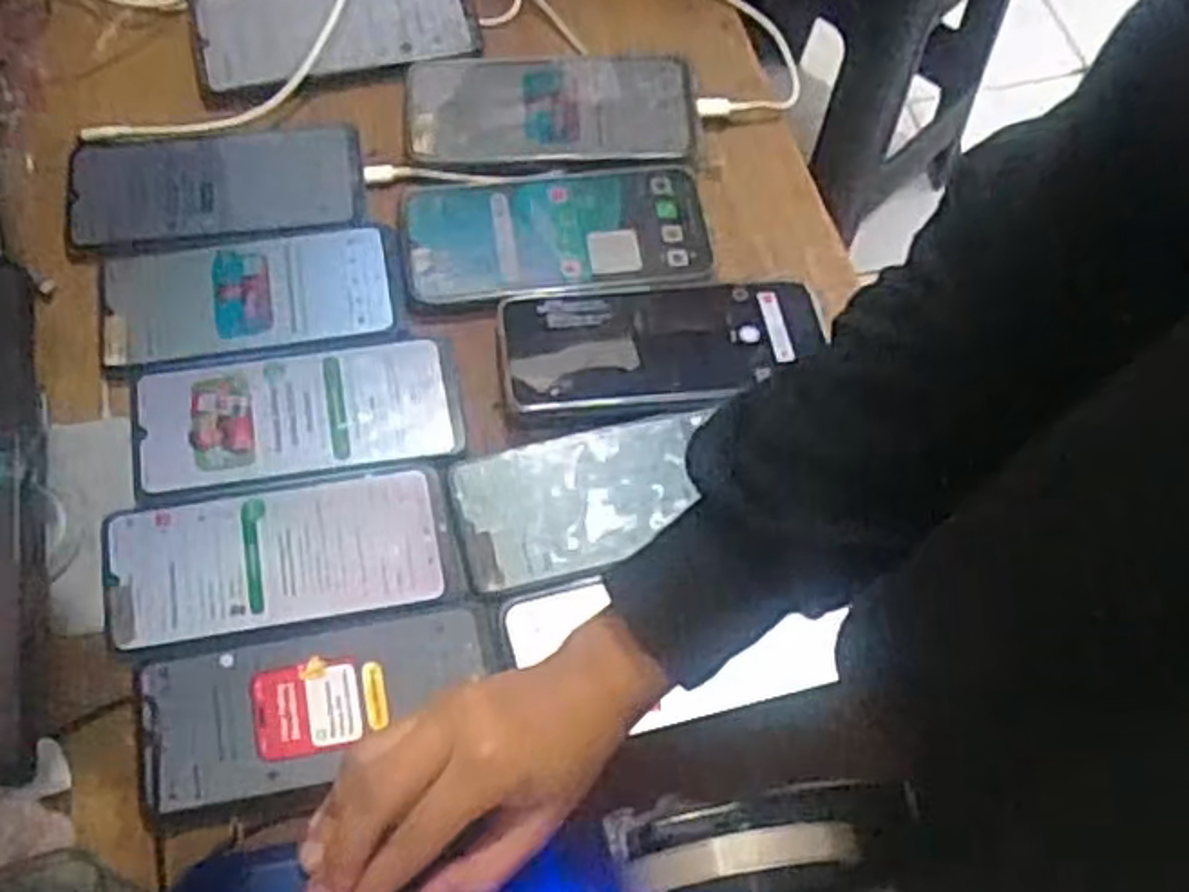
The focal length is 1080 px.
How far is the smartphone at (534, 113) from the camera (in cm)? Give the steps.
Opposite edges: (404, 117), (696, 108)
Physical span across the view ~ 17.2 cm
Apparent span = sqrt((696 - 404)**2 + (117 - 108)**2) = 292 px
Depth = focal length * physical span / apparent span = 1080 * 17.2 / 292 = 63.6 cm
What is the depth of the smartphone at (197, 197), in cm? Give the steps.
Opposite edges: (66, 199), (362, 178)
Physical span across the view ~ 16.9 cm
Apparent span = sqrt((362 - 66)**2 + (199 - 178)**2) = 297 px
Depth = focal length * physical span / apparent span = 1080 * 16.9 / 297 = 61.5 cm
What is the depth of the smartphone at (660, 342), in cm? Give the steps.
Opposite edges: (500, 362), (822, 335)
Physical span across the view ~ 17.0 cm
Apparent span = sqrt((822 - 500)**2 + (362 - 335)**2) = 323 px
Depth = focal length * physical span / apparent span = 1080 * 17.0 / 323 = 56.8 cm
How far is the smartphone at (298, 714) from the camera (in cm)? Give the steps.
Opposite edges: (140, 739), (502, 666)
Physical span across the view ~ 16.9 cm
Apparent span = sqrt((502 - 140)**2 + (739 - 666)**2) = 369 px
Depth = focal length * physical span / apparent span = 1080 * 16.9 / 369 = 49.5 cm
